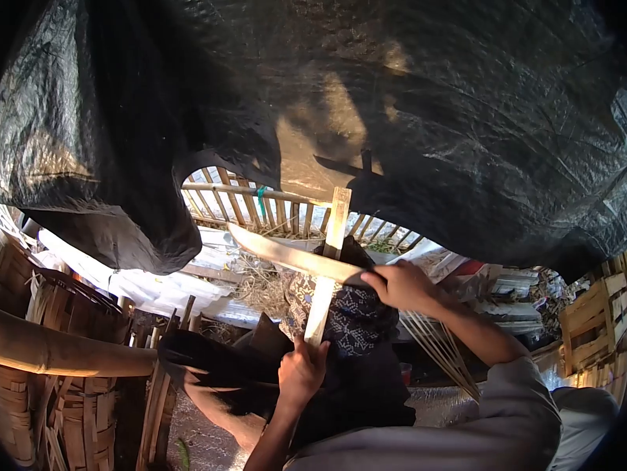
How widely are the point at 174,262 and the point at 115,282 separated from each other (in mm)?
686

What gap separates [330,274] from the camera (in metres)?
0.400

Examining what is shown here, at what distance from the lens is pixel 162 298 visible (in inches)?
42.32

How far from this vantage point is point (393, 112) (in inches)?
20.40

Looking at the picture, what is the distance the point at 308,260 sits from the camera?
39.0 cm

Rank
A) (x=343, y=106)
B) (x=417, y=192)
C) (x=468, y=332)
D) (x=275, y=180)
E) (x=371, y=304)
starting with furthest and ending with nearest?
(x=275, y=180) > (x=417, y=192) > (x=343, y=106) > (x=371, y=304) > (x=468, y=332)

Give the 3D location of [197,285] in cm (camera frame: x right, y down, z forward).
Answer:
(-64.6, 28.8, 122.5)

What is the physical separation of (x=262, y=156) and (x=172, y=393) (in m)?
0.801

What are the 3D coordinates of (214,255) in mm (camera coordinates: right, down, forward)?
(-582, 123, 1330)

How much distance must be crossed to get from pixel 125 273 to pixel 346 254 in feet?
4.545

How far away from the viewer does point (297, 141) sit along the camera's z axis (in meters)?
0.645

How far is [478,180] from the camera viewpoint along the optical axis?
0.571 metres

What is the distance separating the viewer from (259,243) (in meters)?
0.378

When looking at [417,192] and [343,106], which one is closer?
[343,106]

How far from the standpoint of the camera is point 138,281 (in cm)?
112.9

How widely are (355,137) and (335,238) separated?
13.77 inches

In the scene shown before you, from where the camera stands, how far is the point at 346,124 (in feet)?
1.895

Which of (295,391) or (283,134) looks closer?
(295,391)

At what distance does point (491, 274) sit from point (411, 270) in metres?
1.258

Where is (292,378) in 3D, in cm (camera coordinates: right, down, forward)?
(-3.1, 23.1, 33.8)

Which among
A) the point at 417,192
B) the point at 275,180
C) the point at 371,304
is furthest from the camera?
the point at 275,180

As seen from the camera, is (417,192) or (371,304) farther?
(417,192)

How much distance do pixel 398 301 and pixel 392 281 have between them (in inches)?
1.32
